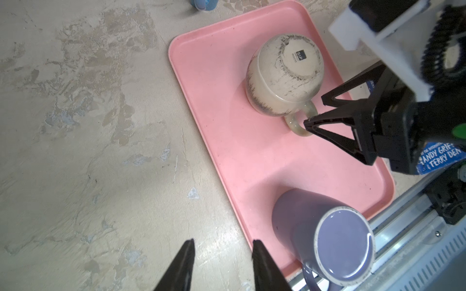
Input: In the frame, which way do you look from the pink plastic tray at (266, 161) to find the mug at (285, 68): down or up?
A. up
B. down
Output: A
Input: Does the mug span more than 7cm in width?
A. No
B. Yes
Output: B
